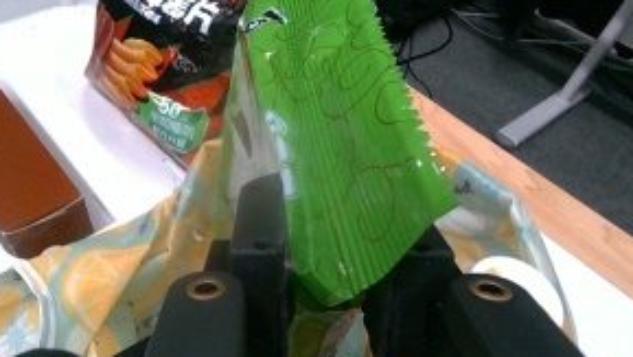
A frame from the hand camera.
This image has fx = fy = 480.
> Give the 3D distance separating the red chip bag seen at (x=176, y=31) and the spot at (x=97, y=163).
roughly 0.127 metres
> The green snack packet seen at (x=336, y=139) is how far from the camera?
About 0.090 metres from the camera.
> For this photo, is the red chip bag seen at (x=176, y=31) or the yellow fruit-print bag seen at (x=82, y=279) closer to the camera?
The yellow fruit-print bag, by the look of it.
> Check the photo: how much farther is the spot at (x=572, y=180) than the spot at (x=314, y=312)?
Depth difference is 1.311 metres.
